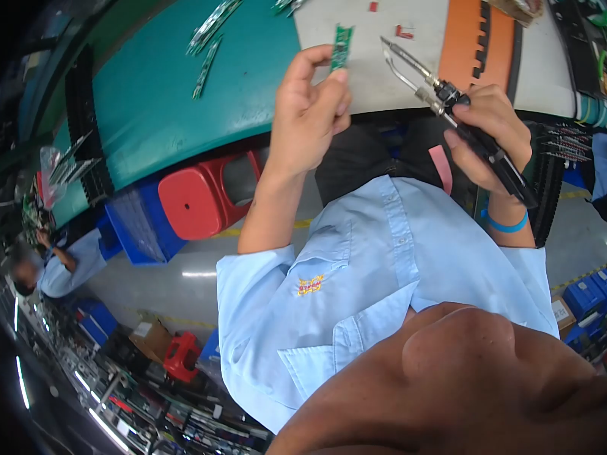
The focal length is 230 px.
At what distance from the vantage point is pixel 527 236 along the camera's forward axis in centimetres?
25.1

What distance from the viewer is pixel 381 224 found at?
1.155 ft

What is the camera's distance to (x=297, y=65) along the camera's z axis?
176 mm

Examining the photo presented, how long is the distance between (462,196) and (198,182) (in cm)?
77.6

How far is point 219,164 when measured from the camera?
2.567ft

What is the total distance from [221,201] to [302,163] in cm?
61.6

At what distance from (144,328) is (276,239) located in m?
2.56

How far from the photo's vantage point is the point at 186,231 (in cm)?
82.3

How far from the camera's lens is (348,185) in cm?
50.7

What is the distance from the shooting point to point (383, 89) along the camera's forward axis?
0.24 metres

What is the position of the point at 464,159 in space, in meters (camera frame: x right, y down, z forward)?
(0.144, -0.062, 0.168)

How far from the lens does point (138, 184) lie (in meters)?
0.86

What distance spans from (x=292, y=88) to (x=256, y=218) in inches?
6.73

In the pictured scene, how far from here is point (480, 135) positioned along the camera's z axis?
0.15m

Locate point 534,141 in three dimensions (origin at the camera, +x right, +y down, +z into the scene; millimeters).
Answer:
(647, -250, 380)

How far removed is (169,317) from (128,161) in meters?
2.15

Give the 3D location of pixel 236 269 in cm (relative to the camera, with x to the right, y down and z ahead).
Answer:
(-10.2, 6.3, 34.2)

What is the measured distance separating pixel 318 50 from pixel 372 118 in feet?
1.33
